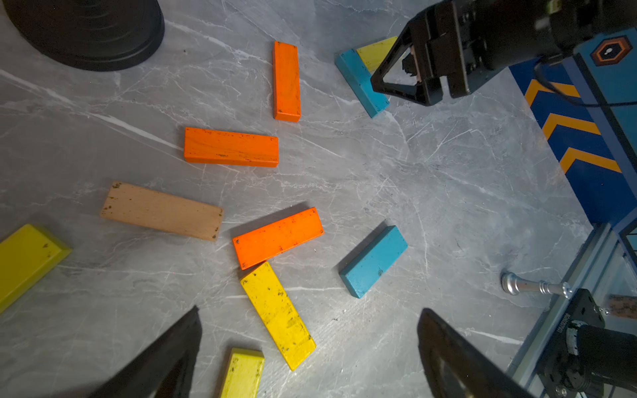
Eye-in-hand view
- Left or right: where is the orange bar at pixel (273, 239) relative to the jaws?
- Left.
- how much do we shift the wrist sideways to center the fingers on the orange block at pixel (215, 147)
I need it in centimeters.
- 9.3 centimeters left.
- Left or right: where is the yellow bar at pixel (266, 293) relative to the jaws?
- Left.
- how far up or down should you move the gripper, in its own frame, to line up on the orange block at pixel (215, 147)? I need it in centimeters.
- 2.9 centimeters up.
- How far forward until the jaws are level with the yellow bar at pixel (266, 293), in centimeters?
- 8.3 centimeters.
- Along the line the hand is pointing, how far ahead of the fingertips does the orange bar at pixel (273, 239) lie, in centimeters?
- 11.4 centimeters.
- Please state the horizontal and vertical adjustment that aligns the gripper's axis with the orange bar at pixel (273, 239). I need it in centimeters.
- 3.8 centimeters left and 4.7 centimeters down.
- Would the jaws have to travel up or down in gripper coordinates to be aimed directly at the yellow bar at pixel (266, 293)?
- Down.
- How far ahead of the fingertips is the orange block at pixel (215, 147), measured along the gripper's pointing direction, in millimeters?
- 151 millimeters.
